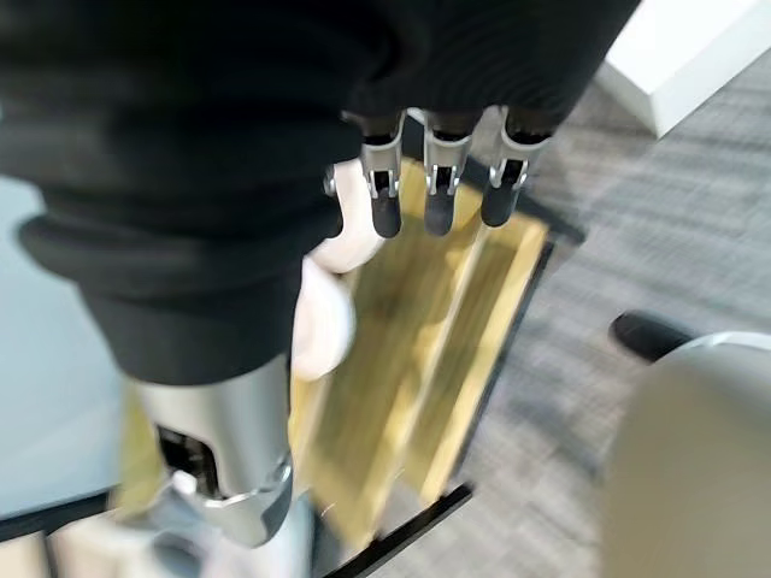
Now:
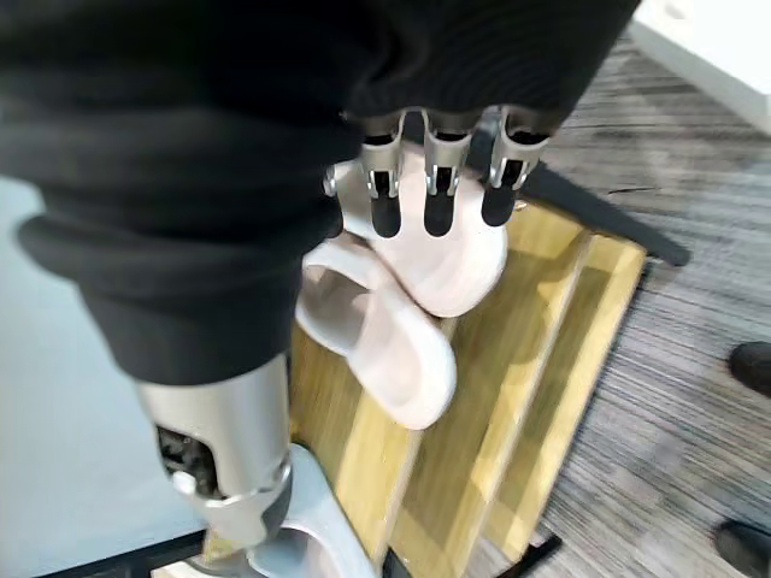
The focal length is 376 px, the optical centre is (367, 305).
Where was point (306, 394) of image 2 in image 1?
hidden
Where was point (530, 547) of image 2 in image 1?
[444, 494]
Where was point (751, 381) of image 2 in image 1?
[625, 346]
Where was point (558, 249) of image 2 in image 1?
[464, 221]
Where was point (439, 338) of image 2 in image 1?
[338, 293]
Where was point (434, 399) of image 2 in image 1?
[330, 347]
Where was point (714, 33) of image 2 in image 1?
hidden
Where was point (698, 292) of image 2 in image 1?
[590, 268]
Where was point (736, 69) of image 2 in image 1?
[626, 67]
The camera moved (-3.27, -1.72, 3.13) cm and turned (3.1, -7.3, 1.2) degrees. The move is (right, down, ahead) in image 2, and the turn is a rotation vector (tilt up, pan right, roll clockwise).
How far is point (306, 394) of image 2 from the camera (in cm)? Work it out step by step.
In image 1: hidden, so can't triangulate
Depth: about 45.0 cm
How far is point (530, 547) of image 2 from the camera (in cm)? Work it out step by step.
In image 1: (444, 494)
Lens distortion: small
Without the rotation = (444, 494) rotated by (-3.1, 7.3, -1.2) degrees = (503, 526)
Disparity in x = 503 - 530 = -27 px
Pixels from centre = 503 - 367 = 136 px
Depth = (focal length * move right - pixels from centre * move ahead) / disparity = (376 * (-3.27) - 136 * 3.13) / (-27) = (-1229.52 - 425.68) / (-27) = -1655.2 / (-27) = 61.3 cm
